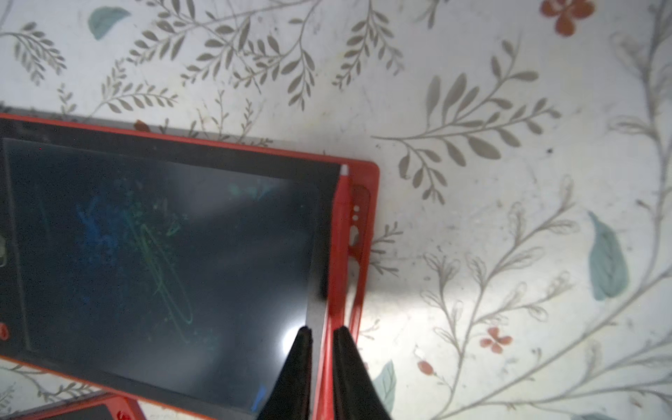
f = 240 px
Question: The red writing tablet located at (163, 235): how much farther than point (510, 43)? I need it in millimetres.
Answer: 32

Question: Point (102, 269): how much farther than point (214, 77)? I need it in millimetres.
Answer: 23

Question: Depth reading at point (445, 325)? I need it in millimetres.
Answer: 107

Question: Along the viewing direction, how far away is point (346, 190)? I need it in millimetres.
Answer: 98

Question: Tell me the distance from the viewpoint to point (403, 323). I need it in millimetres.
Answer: 110

